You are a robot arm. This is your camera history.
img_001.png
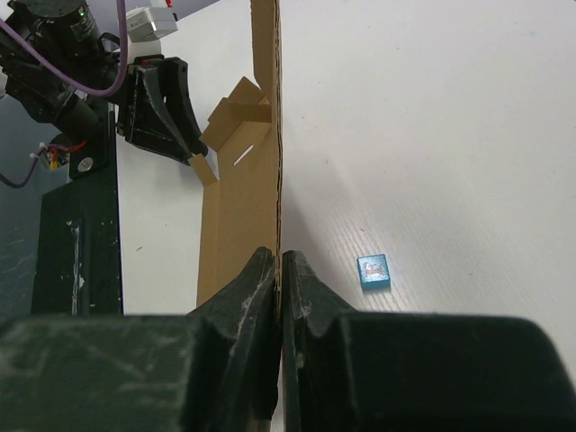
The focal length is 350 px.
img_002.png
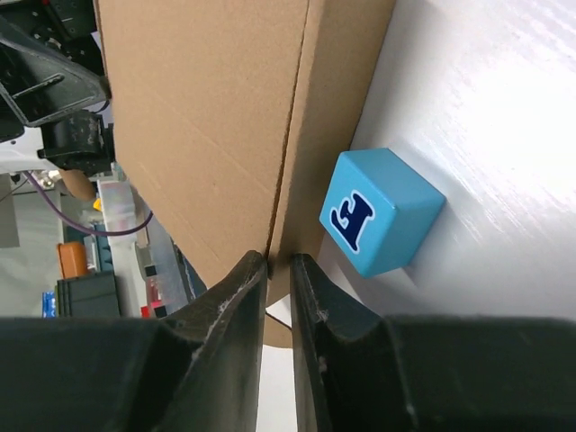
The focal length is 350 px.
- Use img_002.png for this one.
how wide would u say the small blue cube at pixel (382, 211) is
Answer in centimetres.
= 3.5
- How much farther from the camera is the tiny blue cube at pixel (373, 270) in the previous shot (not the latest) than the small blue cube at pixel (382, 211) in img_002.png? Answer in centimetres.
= 25.3
